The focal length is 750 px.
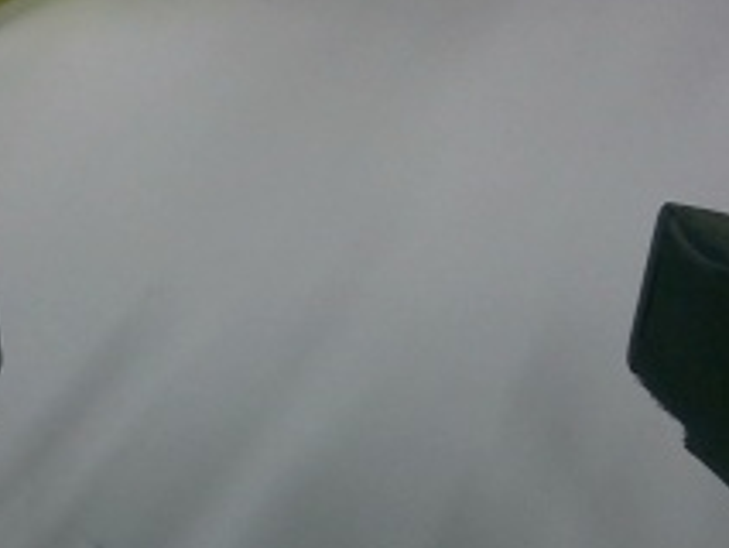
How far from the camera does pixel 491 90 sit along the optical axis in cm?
19.2

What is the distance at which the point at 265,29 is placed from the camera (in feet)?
0.725

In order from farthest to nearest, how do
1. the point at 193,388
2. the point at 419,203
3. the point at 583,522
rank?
the point at 419,203
the point at 193,388
the point at 583,522

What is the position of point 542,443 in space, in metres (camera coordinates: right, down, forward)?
(0.030, 0.029, 0.131)

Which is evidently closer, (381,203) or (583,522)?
(583,522)

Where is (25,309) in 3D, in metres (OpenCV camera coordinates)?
(-0.076, 0.008, 0.158)

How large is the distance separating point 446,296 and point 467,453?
3.4cm

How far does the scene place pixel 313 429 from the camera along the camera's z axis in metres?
0.136

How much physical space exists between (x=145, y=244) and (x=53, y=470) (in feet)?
0.186

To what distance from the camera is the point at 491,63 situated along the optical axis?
20.0 cm

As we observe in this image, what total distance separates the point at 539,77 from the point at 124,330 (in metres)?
0.119

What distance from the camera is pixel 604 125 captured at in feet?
0.593

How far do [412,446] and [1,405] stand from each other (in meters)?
0.082

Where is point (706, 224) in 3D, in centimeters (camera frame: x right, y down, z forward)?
(3.9, -0.6, 9.1)

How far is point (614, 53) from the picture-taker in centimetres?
19.8

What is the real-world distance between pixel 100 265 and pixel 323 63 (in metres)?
0.085

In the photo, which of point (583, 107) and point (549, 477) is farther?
point (583, 107)

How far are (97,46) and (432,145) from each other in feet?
0.380

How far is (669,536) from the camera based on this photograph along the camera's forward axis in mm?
121

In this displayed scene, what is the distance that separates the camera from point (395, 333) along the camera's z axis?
14.8cm

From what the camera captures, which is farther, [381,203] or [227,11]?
[227,11]

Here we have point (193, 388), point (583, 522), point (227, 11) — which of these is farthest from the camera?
point (227, 11)

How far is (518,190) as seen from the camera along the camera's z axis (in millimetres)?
170
